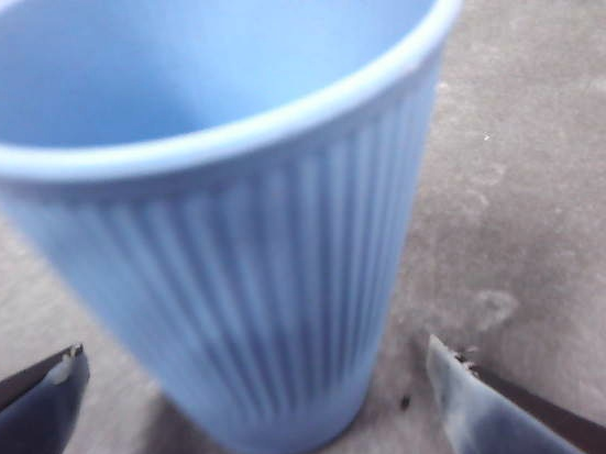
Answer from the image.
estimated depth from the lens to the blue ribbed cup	6.0 centimetres
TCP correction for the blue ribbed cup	0.3 centimetres to the left and 5.2 centimetres up
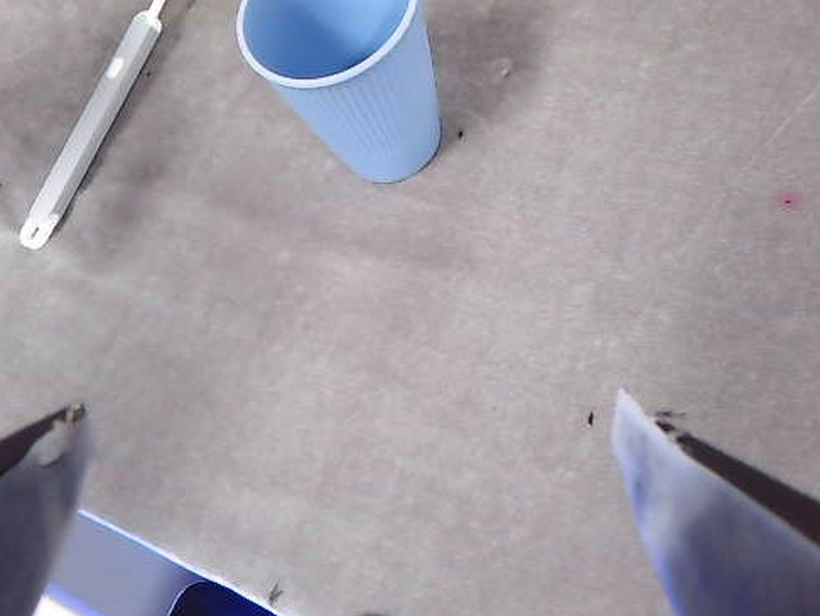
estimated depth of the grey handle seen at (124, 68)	48.6 centimetres
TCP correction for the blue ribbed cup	1.4 centimetres to the left and 5.2 centimetres up
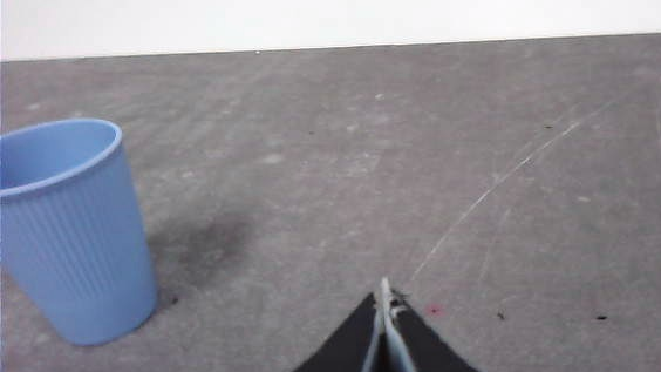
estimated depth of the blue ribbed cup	25.6 centimetres
